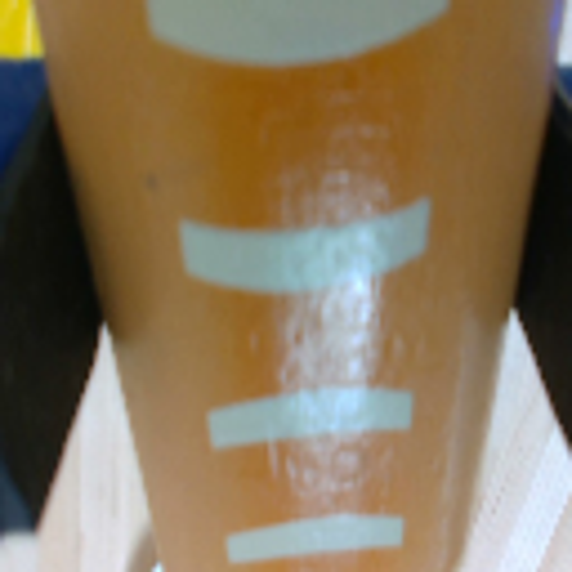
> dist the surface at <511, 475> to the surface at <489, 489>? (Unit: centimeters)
roughly 1.8 cm
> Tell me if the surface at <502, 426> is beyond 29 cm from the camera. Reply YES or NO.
YES
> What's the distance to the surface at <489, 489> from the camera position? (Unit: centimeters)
roughly 39.8 cm
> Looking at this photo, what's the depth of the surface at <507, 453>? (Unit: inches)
roughly 15.5 in
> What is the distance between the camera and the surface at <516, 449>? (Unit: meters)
roughly 0.391 m
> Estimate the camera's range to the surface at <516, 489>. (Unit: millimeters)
roughly 403 mm
